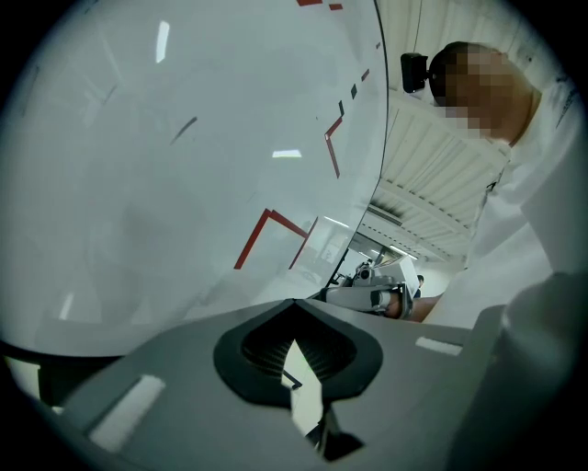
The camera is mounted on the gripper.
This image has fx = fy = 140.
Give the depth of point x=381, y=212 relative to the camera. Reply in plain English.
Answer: Point x=381, y=212 appears at a camera distance of 3.253 m.
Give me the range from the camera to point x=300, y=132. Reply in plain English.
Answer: From the lens, point x=300, y=132 is about 0.143 m away.
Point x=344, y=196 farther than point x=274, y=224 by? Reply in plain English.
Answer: The front-to-back separation from point x=274, y=224 back to point x=344, y=196 is 0.181 m.
